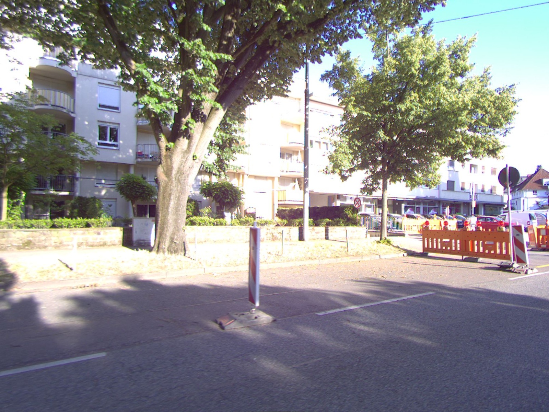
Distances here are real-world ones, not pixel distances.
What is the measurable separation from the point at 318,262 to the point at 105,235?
7693mm

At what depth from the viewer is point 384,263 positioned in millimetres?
11016

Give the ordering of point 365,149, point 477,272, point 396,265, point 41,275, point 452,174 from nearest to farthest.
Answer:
point 41,275, point 477,272, point 396,265, point 365,149, point 452,174

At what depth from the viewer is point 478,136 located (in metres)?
14.1

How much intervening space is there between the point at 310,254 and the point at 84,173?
786 inches

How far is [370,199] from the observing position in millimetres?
39064

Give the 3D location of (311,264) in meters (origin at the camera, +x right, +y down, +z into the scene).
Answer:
(1.18, 1.78, 10.59)

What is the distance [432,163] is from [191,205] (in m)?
15.6

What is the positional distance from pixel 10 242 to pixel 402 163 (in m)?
15.0

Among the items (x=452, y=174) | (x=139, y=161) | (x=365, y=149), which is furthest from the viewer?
(x=452, y=174)

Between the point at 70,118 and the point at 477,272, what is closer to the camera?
the point at 477,272

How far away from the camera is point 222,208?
25589 mm

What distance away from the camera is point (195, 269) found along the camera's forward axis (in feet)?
30.1

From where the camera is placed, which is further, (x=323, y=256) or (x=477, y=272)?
(x=323, y=256)

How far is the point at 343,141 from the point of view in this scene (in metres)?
14.6

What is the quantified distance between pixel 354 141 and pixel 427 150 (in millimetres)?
5190

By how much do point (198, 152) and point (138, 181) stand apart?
1350cm

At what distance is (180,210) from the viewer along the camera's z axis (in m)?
10.5

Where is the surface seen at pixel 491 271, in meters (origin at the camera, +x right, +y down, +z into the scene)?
(5.99, 1.74, 9.18)

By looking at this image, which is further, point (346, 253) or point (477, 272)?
point (346, 253)

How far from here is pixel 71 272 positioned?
8.19m

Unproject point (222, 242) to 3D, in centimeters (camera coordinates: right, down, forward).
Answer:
(-217, 147, 1432)

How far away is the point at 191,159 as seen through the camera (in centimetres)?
1054
